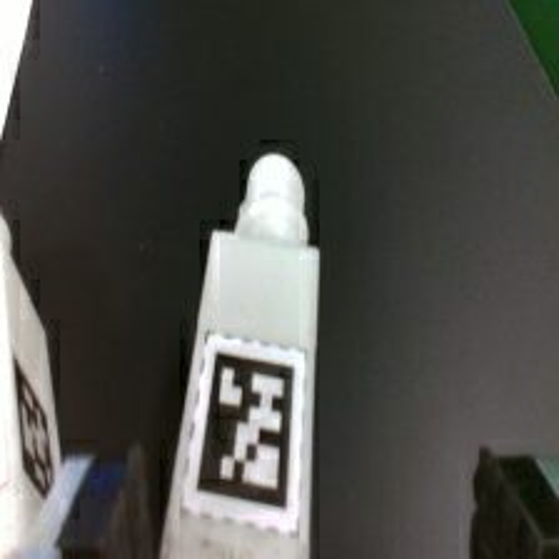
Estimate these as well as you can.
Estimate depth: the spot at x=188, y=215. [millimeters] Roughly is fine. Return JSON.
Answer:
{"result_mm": 155}
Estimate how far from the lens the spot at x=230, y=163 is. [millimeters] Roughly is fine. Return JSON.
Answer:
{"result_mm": 166}
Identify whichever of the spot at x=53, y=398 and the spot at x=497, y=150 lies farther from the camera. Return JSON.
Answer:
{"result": "spot at x=497, y=150"}
